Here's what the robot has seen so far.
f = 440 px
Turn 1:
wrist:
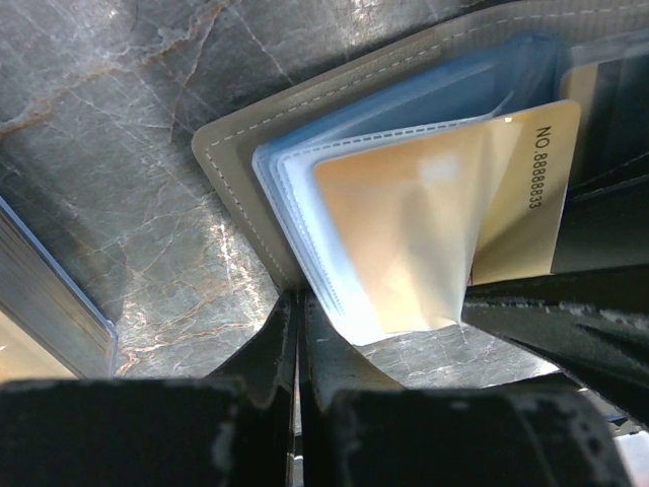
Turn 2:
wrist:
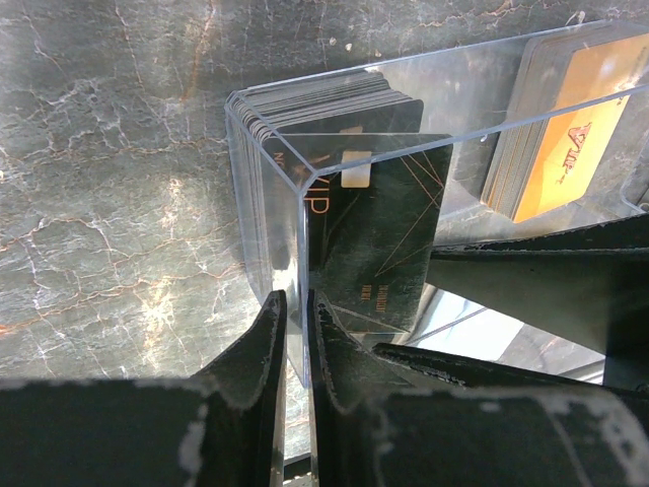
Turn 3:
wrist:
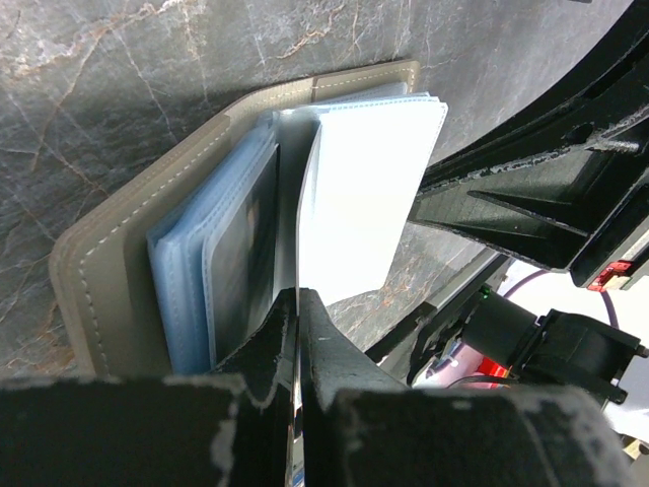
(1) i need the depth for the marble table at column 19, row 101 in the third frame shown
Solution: It's 80 millimeters away.
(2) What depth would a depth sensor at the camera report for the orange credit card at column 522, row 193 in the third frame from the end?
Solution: The orange credit card at column 522, row 193 in the third frame from the end sits about 107 millimeters away.
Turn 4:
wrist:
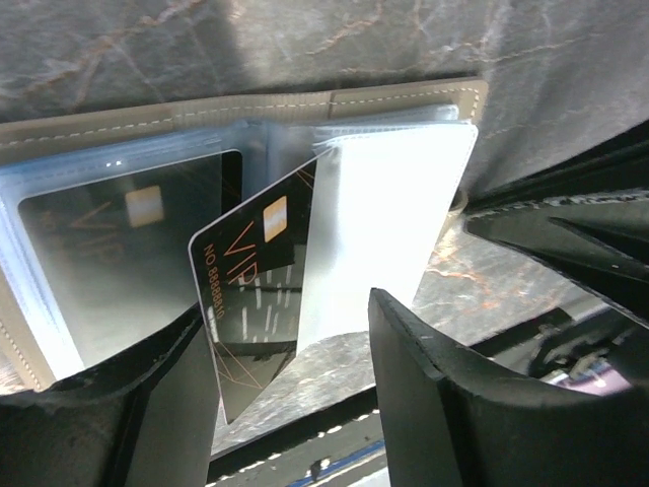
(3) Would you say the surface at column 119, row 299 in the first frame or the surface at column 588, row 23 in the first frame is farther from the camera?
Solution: The surface at column 119, row 299 in the first frame is the more distant one.
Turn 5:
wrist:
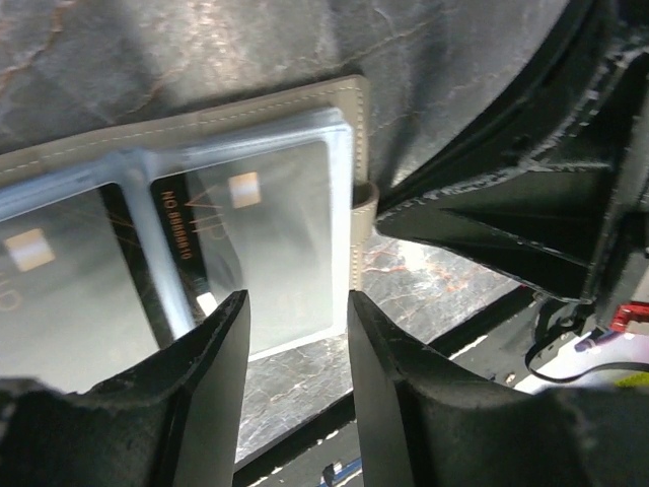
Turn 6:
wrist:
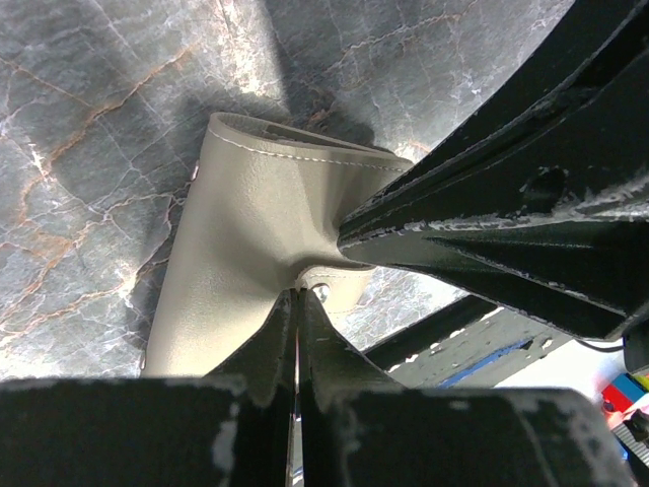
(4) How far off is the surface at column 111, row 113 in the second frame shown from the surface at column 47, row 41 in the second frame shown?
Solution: The distance is about 25 millimeters.
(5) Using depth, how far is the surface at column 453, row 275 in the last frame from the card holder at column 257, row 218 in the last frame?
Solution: Looks like 61 millimeters.
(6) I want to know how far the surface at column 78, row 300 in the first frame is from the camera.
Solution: It's about 125 millimeters away.
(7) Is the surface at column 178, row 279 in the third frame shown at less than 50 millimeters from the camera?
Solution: no
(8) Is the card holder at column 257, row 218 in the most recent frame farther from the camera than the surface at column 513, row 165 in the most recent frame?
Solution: yes
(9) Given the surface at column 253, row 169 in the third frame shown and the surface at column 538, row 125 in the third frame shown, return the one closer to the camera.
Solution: The surface at column 253, row 169 in the third frame shown.
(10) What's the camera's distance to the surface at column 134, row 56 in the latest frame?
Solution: 103 millimeters or so.
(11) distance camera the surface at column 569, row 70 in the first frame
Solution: Maybe 95 millimeters.
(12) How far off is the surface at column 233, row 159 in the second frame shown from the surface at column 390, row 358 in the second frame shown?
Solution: I'd say 89 millimeters.
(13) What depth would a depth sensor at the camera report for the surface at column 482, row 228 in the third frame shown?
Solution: About 202 millimeters from the camera.
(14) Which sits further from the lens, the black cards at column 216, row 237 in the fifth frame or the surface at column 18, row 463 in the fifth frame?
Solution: The black cards at column 216, row 237 in the fifth frame sits farther back.
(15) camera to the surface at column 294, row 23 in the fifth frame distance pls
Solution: Its depth is about 128 millimeters.
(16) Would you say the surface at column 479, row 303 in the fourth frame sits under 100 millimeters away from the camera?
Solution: no
